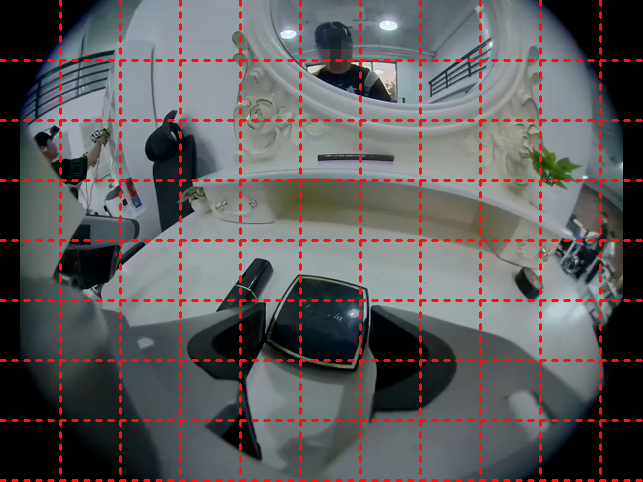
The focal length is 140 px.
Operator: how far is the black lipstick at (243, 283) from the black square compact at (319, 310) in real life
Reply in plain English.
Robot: Looks like 0.071 metres.
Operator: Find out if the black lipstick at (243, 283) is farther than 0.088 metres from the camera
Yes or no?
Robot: Yes.
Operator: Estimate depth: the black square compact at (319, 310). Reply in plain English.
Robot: It's roughly 0.096 metres from the lens.
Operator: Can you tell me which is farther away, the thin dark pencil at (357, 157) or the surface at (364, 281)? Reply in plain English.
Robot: The thin dark pencil at (357, 157).
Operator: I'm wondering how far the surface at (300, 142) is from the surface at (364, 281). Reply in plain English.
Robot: Somewhere around 0.265 metres.
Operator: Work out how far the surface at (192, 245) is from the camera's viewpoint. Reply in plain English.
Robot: Roughly 0.202 metres from the viewpoint.
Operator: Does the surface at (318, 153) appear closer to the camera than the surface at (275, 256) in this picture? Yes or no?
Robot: No.
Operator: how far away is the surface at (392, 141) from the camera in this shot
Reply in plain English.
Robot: 0.197 metres, roughly.
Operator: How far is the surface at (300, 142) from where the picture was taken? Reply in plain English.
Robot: I'd estimate 0.244 metres.
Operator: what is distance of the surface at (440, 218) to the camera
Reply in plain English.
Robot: The surface at (440, 218) sits about 0.226 metres away.
